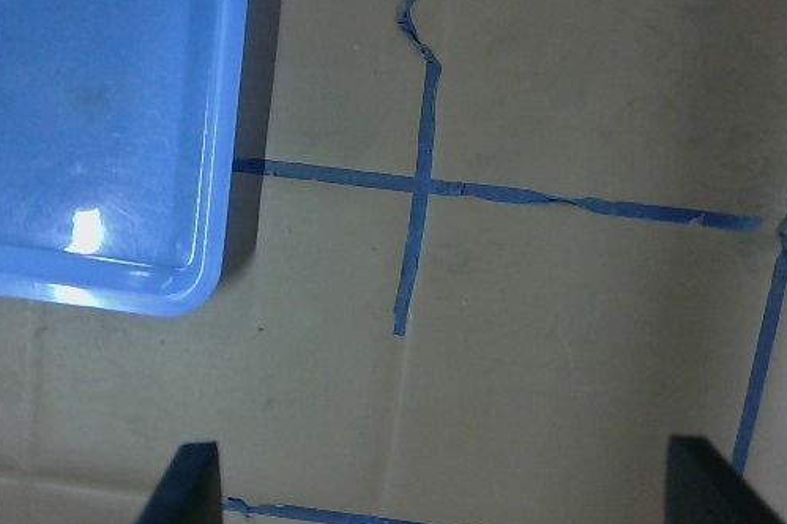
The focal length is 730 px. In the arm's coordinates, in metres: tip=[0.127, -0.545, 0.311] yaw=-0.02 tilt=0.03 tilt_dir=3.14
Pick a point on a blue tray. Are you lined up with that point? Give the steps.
Blue tray: pixel (60, 0)
Spot straight below the gripper: (422, 235)
Offset right in the image ~ -0.225 m
Offset up in the image ~ 0.152 m
Image right, in the arm's axes = (cos(yaw), sin(yaw)) = (cos(-0.02), sin(-0.02)) = (1.000, -0.020)
Image up, in the arm's axes = (-sin(yaw), cos(yaw)) = (0.020, 1.000)
Move = offset right * image right + offset up * image up = -0.225 * (1.000, -0.020) + 0.152 * (0.020, 1.000) = (-0.222, 0.157) m
New position = tip + move = (0.127, -0.545) + (-0.222, 0.157) = (-0.095, -0.388) m
Distance to move = sqrt((-0.222)**2 + 0.157**2) = 0.272 m
Lined up (within 0.02 m)? 0.272 >= 0.02, so no
